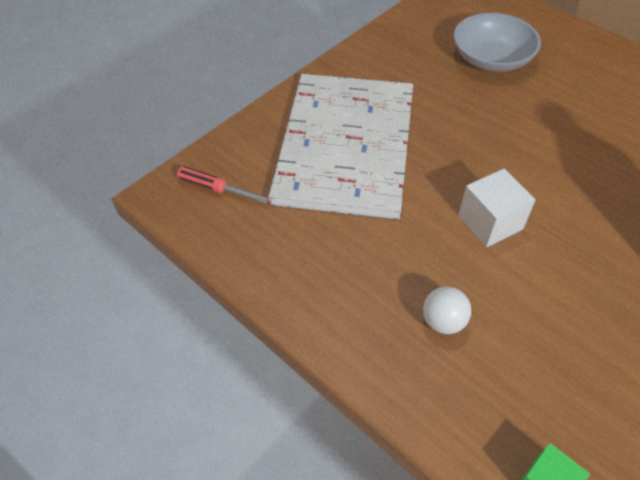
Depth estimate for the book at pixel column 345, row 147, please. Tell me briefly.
Maybe 639mm.
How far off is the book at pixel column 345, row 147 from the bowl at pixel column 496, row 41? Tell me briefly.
Around 272mm.
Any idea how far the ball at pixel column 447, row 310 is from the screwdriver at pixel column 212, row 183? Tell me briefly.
Roughly 268mm in a straight line.
